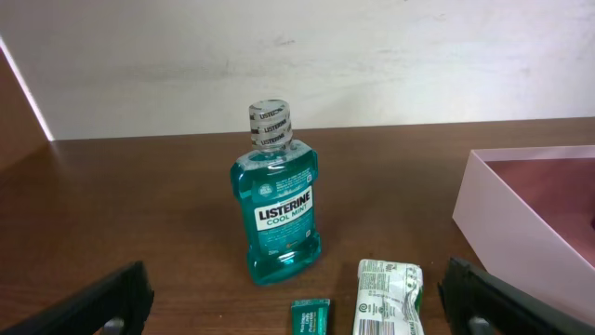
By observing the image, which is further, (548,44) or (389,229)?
(548,44)

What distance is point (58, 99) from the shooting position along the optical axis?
598 mm

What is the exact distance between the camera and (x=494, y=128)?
578mm

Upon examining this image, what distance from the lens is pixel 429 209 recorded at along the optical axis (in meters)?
0.383

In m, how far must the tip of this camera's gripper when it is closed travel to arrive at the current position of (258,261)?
0.194

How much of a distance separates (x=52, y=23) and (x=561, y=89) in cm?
95.1

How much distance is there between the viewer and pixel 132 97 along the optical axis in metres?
0.593

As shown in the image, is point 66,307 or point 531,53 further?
point 531,53

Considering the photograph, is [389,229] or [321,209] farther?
[321,209]

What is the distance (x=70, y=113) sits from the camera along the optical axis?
2.013 feet

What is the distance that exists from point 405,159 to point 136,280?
1.530 ft

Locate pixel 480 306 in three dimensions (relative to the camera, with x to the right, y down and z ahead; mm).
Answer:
(46, 35, 76)

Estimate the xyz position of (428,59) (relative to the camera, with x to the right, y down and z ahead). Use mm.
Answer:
(239, -201, 553)

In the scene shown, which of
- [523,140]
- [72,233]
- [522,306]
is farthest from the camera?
[523,140]

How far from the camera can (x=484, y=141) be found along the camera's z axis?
53.4 cm

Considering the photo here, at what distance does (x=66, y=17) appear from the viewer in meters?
0.523

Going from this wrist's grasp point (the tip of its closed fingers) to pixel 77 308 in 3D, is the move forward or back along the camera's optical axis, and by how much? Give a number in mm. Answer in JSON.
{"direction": "back", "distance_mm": 30}

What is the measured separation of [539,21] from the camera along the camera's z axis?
0.518 metres

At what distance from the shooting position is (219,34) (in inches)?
21.03

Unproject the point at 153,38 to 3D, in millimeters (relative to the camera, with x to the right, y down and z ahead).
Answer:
(-260, -232, 538)

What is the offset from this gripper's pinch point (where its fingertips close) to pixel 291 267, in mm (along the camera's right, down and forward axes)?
(-6, 62, 195)

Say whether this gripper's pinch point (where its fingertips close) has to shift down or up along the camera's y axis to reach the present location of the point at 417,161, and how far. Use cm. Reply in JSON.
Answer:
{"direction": "up", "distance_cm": 4.5}

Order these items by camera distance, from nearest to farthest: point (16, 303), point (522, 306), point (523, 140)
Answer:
point (522, 306), point (16, 303), point (523, 140)

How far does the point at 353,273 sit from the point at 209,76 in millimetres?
448

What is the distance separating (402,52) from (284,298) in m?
0.471

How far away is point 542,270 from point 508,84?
480 millimetres

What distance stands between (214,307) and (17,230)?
0.313 metres
